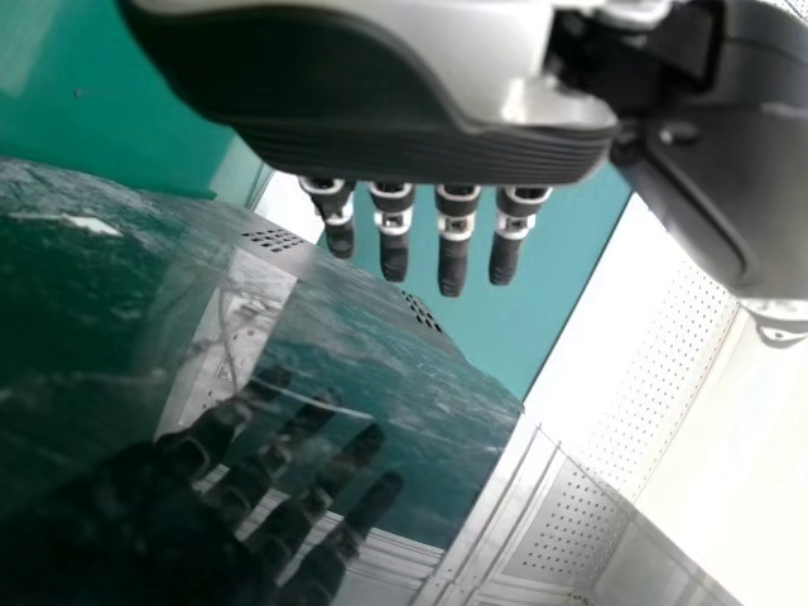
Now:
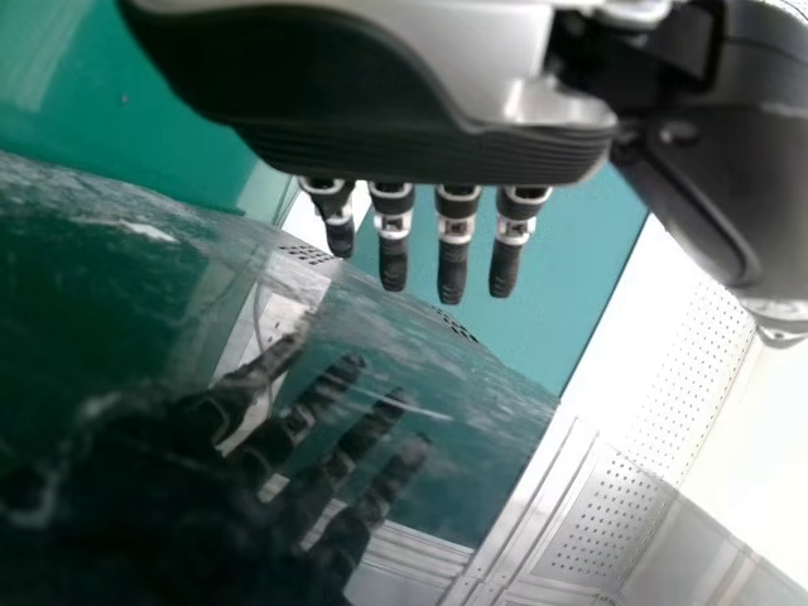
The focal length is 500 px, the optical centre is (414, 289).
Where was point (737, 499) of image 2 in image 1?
[710, 491]
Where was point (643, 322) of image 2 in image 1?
[617, 313]
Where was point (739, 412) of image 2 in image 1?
[713, 404]
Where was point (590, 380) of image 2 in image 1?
[562, 370]
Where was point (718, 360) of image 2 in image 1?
[693, 352]
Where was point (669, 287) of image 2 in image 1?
[644, 278]
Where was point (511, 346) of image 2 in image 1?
[484, 335]
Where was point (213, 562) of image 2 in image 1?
[54, 551]
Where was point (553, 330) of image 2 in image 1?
[526, 319]
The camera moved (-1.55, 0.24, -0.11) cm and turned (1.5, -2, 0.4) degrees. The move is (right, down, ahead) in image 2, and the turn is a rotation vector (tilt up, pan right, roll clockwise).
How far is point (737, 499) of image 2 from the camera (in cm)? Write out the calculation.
In image 1: (710, 491)
Lens distortion: too large to triangulate
Depth: about 64.4 cm
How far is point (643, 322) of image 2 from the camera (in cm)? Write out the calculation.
In image 1: (617, 313)
Lens distortion: too large to triangulate
Depth: about 74.2 cm
